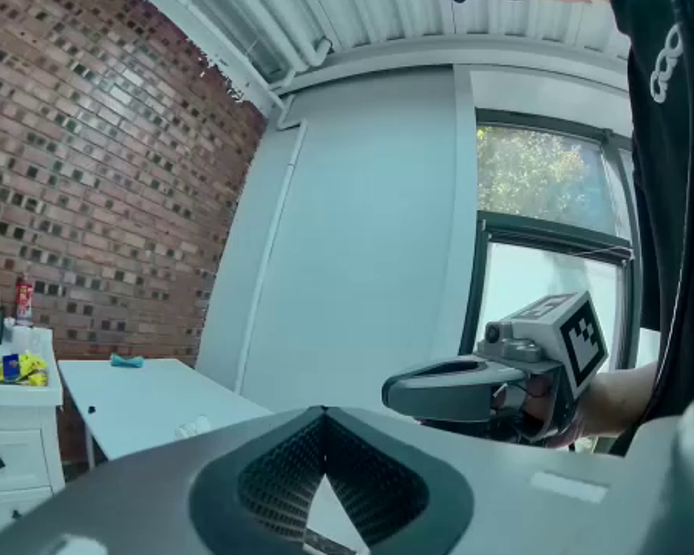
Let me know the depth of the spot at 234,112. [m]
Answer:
1.26
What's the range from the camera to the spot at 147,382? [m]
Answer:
0.66
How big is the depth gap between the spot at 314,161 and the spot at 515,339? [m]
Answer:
1.09
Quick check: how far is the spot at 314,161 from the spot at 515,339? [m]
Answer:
1.36
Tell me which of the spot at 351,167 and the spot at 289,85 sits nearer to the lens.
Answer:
spot at 351,167
